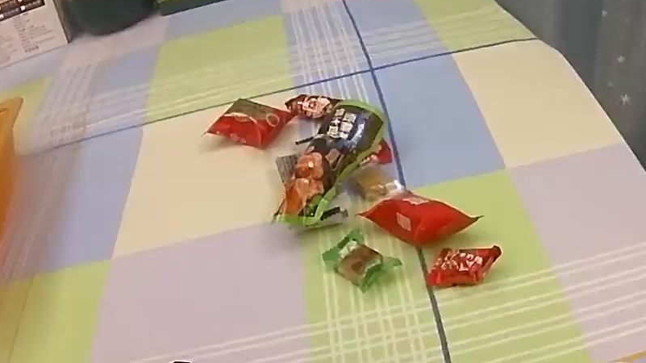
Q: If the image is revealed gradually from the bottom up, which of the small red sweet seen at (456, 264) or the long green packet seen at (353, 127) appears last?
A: the long green packet
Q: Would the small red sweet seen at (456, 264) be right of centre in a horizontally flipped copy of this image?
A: no
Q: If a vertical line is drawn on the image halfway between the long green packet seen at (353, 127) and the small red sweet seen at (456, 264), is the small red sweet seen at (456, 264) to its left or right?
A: right
